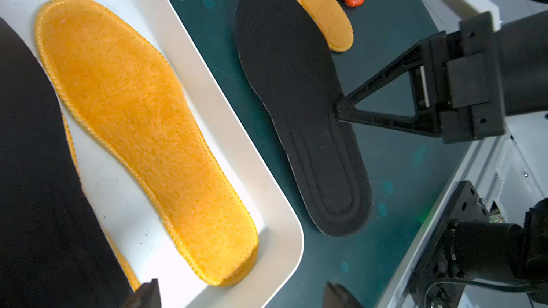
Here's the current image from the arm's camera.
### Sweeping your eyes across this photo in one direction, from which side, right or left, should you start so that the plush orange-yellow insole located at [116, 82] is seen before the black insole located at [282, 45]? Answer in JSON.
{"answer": "left"}

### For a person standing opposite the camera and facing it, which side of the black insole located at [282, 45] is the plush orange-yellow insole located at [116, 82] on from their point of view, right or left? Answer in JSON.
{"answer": "right"}

